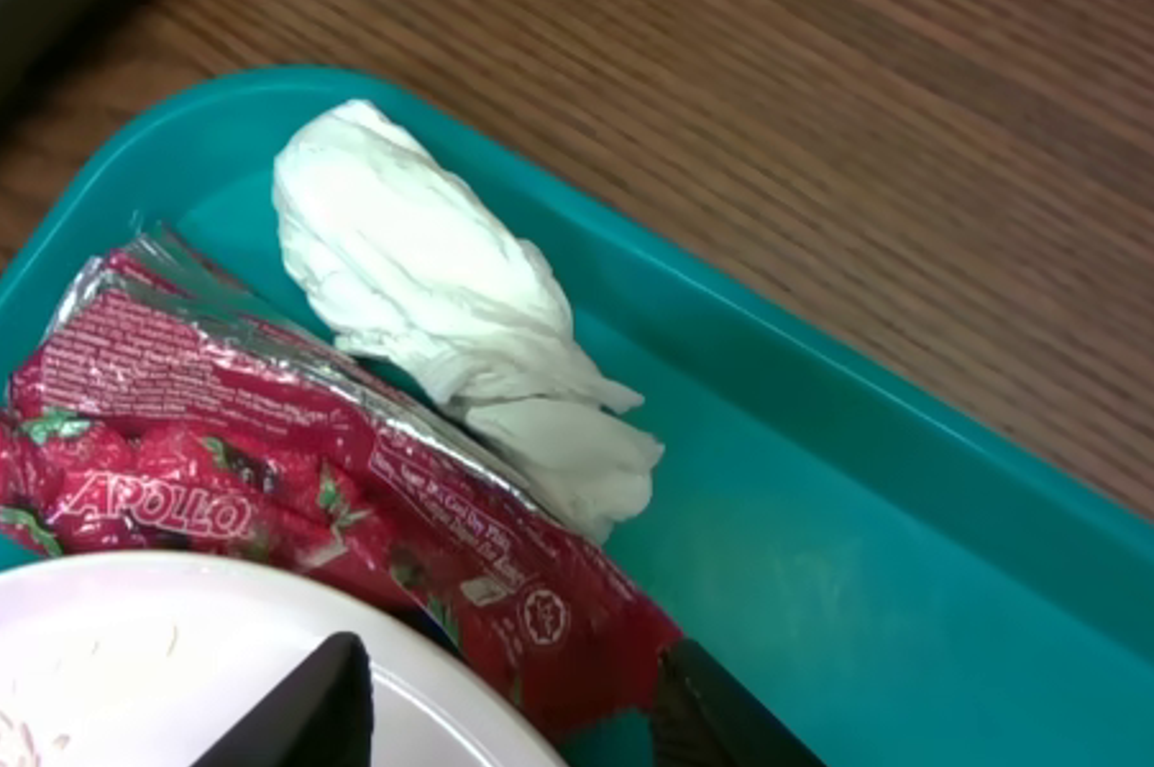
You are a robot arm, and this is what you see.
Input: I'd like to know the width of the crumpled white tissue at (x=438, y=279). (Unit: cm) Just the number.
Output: 3.1
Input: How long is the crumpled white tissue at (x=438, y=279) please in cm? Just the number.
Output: 8.6
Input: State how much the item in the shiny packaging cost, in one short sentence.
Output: I can't tell its cost from the photo.
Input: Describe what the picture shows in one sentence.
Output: A gripper is held over a tray on a wood-grain surface, with a crumpled white tissue, a red Apollo wrapper with strawberries on it and part of a white dish in view.
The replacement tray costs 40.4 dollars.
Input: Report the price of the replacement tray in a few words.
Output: 40.4 dollars
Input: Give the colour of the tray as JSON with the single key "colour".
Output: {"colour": "teal"}
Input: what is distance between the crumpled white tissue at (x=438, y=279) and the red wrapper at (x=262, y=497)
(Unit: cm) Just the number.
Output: 4.9
